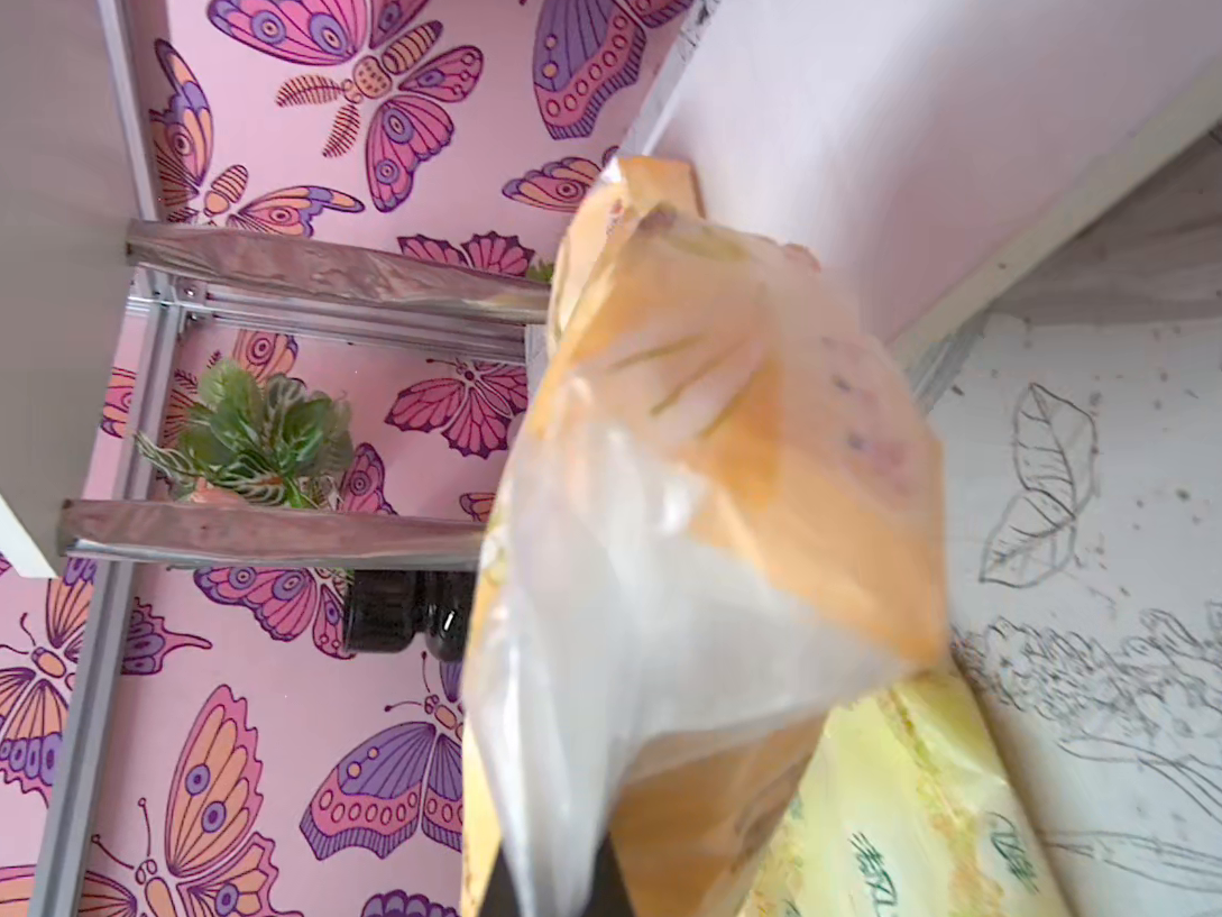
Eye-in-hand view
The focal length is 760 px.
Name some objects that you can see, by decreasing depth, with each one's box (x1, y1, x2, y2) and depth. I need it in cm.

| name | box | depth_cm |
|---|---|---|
| black cylindrical object | [344, 570, 475, 662] | 65.1 |
| green potted plant | [137, 358, 353, 508] | 63.2 |

